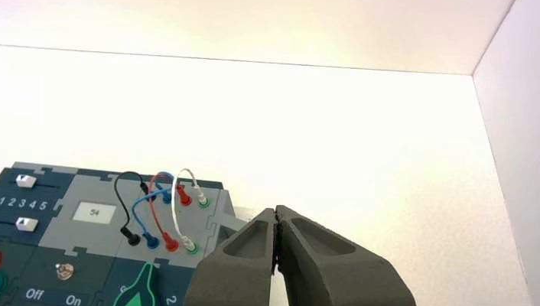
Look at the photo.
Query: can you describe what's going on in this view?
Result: a dark blue and grey control panel sits at the lower left, with coloured wires plugged into it, a small display, switches and numbered markings. a black gripper pokes in from the bottom, and the rest is mostly a bright, plain pale surface.
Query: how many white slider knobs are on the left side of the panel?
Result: two
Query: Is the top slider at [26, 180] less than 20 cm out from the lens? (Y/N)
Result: N
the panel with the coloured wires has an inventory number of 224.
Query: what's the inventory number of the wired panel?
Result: its inventory number is 224.
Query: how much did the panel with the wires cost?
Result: i can't tell what the panel cost from a photo.
